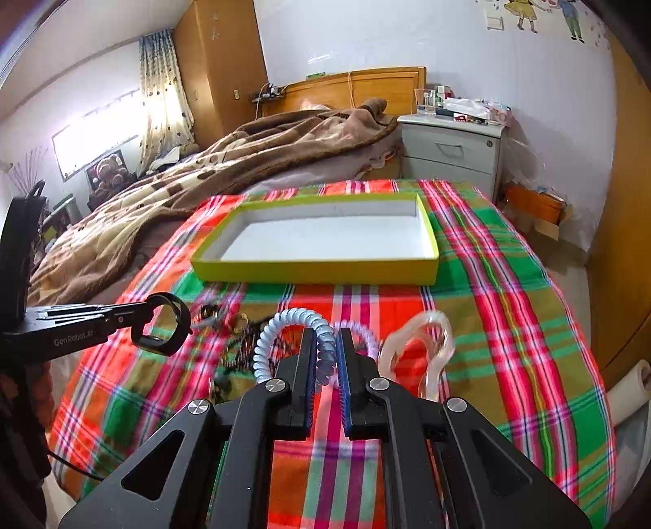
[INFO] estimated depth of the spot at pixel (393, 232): 31.0cm
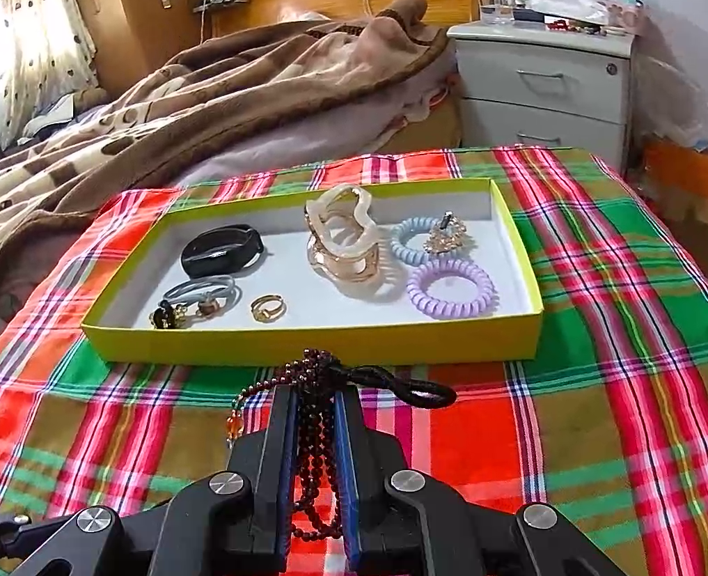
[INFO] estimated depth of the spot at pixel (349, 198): 31.4cm
